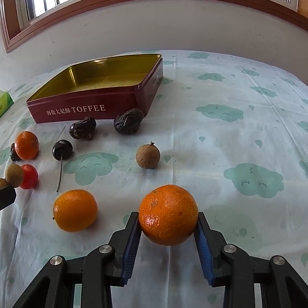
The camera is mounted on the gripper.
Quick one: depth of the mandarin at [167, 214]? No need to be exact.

Looks like 10 centimetres.

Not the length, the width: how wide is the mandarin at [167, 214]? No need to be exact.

Looks like 4 centimetres.

